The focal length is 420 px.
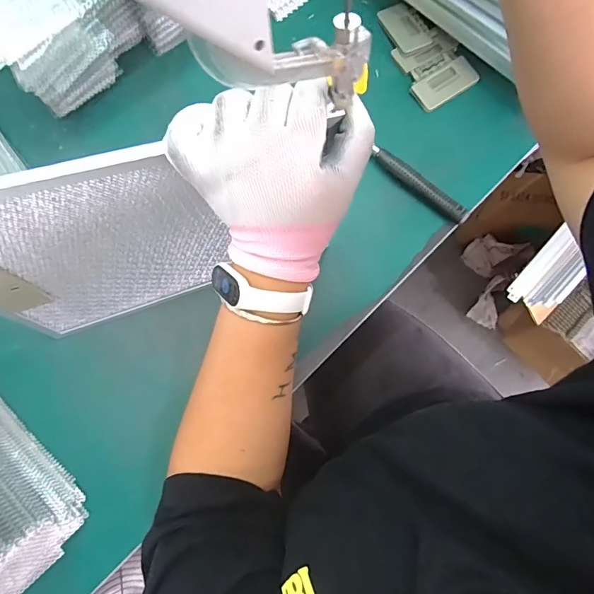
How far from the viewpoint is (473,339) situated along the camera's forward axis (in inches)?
48.21

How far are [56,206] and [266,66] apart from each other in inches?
11.68

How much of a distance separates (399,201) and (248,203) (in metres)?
0.32

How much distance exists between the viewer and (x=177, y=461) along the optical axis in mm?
331

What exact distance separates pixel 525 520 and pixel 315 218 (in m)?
0.21

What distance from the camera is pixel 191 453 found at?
0.32 metres

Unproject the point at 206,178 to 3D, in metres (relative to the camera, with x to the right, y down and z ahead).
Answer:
(-0.056, -0.072, 0.255)

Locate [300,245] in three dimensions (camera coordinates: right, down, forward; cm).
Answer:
(0.2, -3.5, 28.5)

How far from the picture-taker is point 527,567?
203 millimetres

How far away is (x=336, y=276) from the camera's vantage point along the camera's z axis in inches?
22.22

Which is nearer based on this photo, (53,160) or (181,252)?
(181,252)

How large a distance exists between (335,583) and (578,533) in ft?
0.43

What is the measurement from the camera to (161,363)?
2.138 feet

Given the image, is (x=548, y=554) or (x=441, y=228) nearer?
(x=548, y=554)

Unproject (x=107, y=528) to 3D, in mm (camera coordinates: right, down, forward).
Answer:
(-249, 305, 550)

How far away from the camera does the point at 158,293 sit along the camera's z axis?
0.50m

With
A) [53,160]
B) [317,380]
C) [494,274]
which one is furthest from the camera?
[494,274]

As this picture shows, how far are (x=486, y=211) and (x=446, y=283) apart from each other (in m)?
0.25

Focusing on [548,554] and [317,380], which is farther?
[317,380]

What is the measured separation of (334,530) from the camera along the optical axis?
280mm

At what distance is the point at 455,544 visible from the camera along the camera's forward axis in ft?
0.75

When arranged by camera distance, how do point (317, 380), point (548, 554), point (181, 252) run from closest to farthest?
point (548, 554) → point (181, 252) → point (317, 380)

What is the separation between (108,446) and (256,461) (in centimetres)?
37.1
